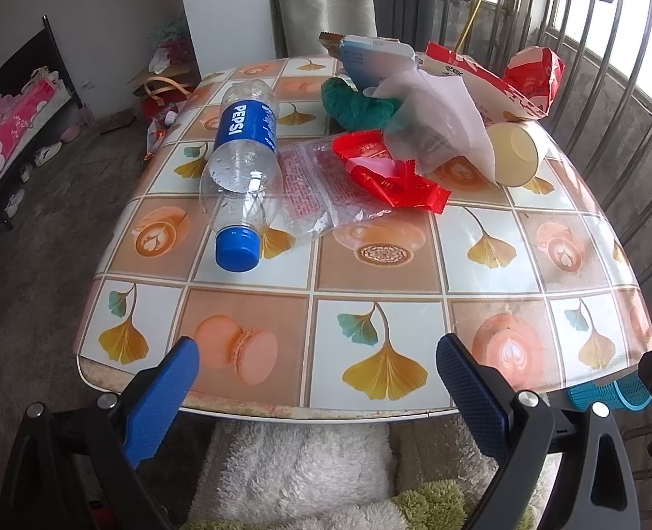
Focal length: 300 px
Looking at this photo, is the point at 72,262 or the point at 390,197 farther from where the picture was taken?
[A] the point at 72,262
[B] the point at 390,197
A
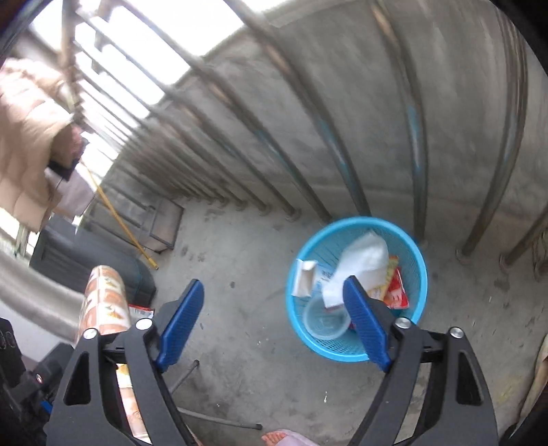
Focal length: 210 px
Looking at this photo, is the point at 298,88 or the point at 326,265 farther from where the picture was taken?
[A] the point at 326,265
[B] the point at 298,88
A
